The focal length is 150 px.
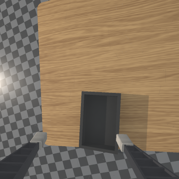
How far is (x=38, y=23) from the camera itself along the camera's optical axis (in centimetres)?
34.0

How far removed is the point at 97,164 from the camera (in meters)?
0.303

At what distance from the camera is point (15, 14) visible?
0.356m

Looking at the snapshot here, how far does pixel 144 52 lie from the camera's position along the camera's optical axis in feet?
0.942

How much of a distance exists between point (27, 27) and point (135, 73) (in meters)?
0.275

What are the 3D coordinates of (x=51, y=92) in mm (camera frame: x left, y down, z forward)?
(89, 7, 329)

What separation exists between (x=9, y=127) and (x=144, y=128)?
12.27 inches

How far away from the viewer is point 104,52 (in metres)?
0.304

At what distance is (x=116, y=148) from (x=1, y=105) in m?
0.300

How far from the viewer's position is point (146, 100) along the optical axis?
0.934 feet

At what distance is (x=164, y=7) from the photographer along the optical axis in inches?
11.06

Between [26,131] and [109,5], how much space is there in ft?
1.108

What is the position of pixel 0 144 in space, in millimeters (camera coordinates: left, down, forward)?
(230, 141, 359)

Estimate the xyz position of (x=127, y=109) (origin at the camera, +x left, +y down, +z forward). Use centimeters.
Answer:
(-7.4, 4.0, 29.2)

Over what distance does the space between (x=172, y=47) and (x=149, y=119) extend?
5.44 inches

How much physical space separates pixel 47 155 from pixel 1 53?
0.922ft

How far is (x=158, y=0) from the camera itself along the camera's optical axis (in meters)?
0.283

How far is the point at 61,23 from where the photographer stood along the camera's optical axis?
0.326 metres
